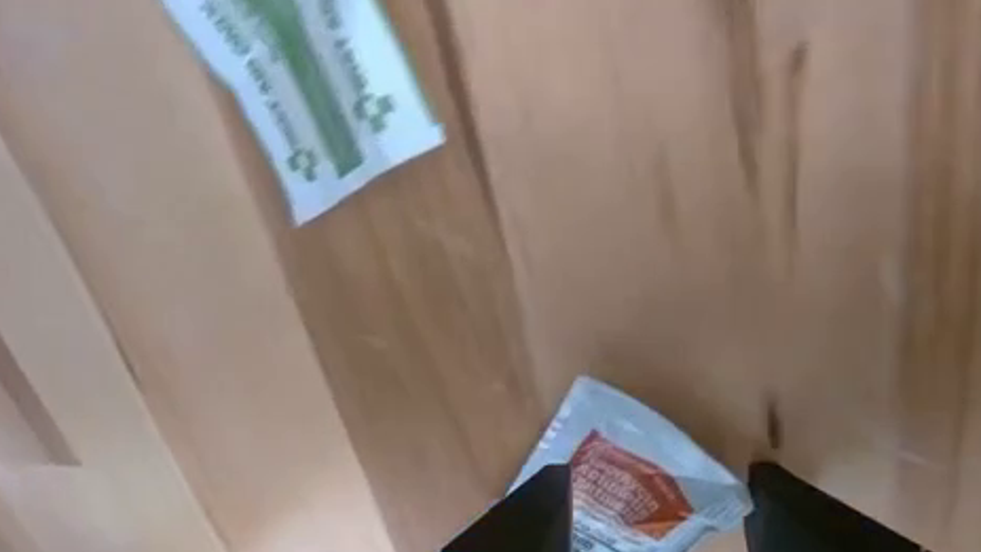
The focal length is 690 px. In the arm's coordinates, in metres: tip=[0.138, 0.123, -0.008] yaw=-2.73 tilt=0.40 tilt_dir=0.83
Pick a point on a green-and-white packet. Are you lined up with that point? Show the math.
Green-and-white packet: pixel (301, 51)
Going straight down, the gripper lands at: (663, 487)
Gap right in the image ≈ -0.058 m
Gap up in the image ≈ 0.061 m
Image right, in the arm's axes = (cos(yaw), sin(yaw)) = (cos(-2.73), sin(-2.73)) = (-0.916, -0.400)
Image up, in the arm's axes = (-sin(yaw), cos(yaw)) = (0.400, -0.916)
Move = gap right · image right + gap up · image up = -0.058 · (-0.916, -0.400) + 0.061 · (0.400, -0.916) = (0.078, -0.033) m
Goal = tip + move = (0.138, 0.123) + (0.078, -0.033) = (0.216, 0.090) m
Length of the move = √(0.078² + (-0.033)²) = 0.085 m
Lined up (within 0.02 m)? 0.085 ≥ 0.02, so no
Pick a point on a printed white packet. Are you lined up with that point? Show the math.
Printed white packet: pixel (658, 495)
Going straight down, the gripper lands at: (663, 487)
Gap right in the image ≈ -0.001 m
Gap up in the image ≈ -0.003 m
Image right, in the arm's axes = (cos(yaw), sin(yaw)) = (cos(-2.73), sin(-2.73)) = (-0.916, -0.400)
Image up, in the arm's axes = (-sin(yaw), cos(yaw)) = (0.400, -0.916)
Move = gap right · image right + gap up · image up = -0.001 · (-0.916, -0.400) + (-0.003) · (0.400, -0.916) = (0.000, 0.003) m
Goal = tip + move = (0.138, 0.123) + (0.000, 0.003) = (0.138, 0.126) m
Length of the move = √(0.000² + 0.003²) = 0.003 m
Lined up (within 0.02 m)? 0.003 < 0.02, so yes
